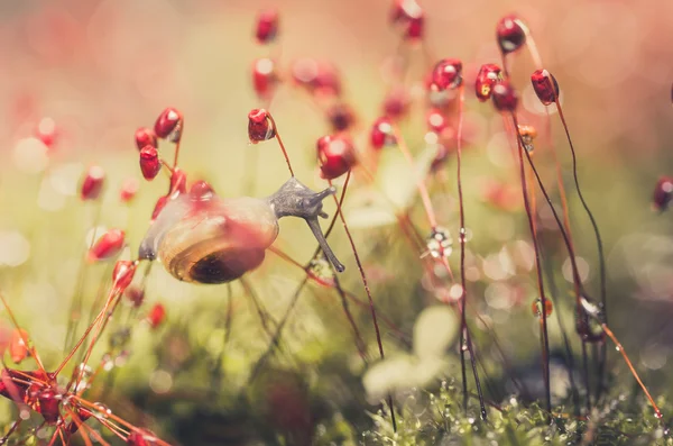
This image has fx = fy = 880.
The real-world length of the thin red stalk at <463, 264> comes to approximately 1.9 cm.
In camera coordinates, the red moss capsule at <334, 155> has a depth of 4.3 cm.
